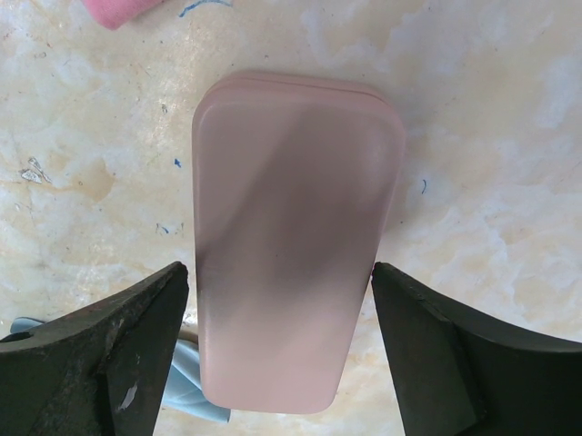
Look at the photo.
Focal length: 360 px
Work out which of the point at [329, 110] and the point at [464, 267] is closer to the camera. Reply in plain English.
That would be the point at [329, 110].

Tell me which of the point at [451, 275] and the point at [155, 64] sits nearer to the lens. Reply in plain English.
Closer: the point at [155, 64]

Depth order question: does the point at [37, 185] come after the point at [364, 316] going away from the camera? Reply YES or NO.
NO.

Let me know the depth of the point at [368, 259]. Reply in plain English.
The depth is 13.6 centimeters.

